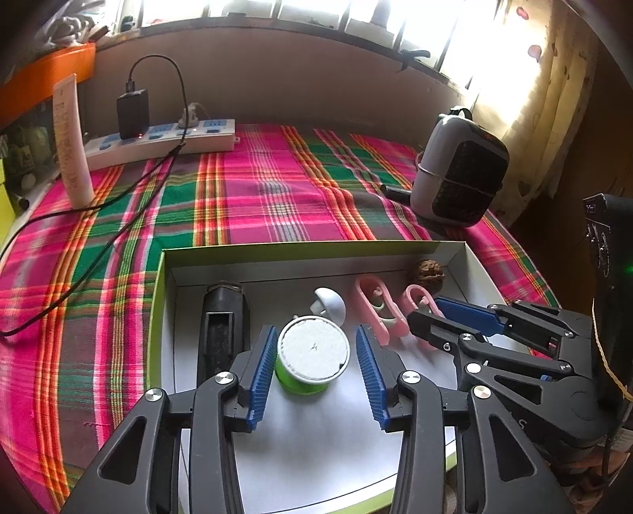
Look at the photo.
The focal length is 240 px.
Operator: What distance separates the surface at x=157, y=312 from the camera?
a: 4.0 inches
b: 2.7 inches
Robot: a: 4.0 inches
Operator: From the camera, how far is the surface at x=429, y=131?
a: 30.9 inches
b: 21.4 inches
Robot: b: 21.4 inches
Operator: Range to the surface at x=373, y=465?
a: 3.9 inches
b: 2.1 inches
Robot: a: 3.9 inches
